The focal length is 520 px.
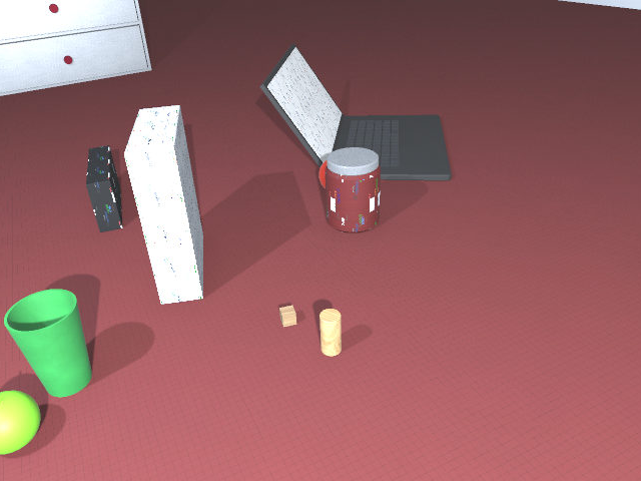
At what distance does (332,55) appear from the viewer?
1901 millimetres

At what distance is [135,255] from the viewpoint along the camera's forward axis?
2.672ft

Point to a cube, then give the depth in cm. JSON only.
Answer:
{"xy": [287, 316], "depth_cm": 65.4}

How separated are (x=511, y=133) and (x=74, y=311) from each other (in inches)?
38.81

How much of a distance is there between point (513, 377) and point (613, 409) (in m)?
0.094

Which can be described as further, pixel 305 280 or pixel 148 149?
pixel 305 280

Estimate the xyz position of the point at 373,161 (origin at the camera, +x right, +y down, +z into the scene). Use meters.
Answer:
(0.079, -0.119, 0.799)

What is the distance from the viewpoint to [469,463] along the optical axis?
19.46 inches

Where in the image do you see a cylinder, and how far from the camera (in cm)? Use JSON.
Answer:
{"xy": [331, 332], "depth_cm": 59.5}

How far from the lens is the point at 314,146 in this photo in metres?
1.014

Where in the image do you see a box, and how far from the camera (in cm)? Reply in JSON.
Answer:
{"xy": [104, 188], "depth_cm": 84.3}

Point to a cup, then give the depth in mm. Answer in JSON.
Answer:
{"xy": [52, 343], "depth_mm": 522}

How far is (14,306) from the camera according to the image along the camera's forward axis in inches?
21.34

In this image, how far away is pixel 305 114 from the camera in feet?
3.465

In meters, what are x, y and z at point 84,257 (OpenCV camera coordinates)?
(-0.378, 0.026, 0.814)

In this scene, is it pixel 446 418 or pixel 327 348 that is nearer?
pixel 446 418

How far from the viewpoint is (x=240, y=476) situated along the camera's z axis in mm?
485

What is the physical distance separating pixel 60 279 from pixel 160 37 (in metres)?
1.945

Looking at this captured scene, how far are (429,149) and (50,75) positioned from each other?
133.2cm

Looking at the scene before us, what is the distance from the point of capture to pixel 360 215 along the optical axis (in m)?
0.826

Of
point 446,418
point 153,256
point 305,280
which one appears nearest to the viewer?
point 446,418
